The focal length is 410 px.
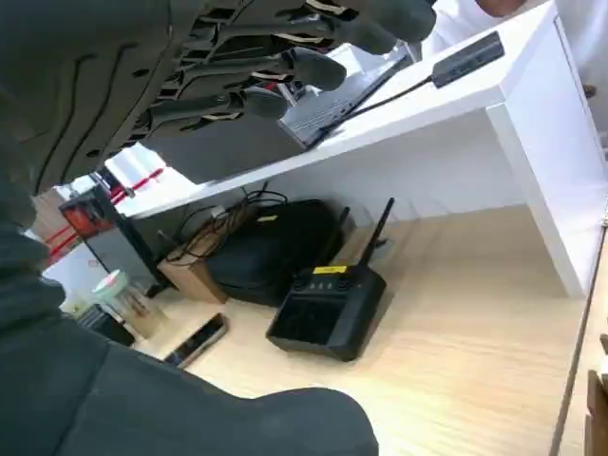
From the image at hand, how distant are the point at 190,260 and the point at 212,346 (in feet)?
0.721

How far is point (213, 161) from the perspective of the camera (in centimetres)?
65.3

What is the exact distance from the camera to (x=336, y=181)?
78.3 centimetres

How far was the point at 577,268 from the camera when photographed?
396 millimetres

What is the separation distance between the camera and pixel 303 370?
593mm

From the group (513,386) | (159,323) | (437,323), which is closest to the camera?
(513,386)

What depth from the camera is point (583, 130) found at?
0.447m

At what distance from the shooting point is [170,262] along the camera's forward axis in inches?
40.69

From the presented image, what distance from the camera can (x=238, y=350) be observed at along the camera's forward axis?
0.754 m

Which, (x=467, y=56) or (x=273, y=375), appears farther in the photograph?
(x=273, y=375)

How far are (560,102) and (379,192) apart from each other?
1.200 ft

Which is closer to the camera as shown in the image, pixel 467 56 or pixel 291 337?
pixel 467 56

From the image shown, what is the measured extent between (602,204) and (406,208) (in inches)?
12.58

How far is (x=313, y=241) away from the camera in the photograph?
749mm

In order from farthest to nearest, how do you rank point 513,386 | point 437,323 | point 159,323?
point 159,323, point 437,323, point 513,386

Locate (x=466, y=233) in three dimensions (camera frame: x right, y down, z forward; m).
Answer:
(0.251, 0.008, 0.622)

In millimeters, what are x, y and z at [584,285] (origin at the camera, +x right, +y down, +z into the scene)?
(289, 59, 406)

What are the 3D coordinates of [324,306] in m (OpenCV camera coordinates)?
(0.031, 0.114, 0.600)

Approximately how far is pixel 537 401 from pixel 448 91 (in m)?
0.292

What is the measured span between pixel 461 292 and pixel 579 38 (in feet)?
1.651

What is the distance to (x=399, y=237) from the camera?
72.9 cm

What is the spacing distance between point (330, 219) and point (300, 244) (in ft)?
0.274
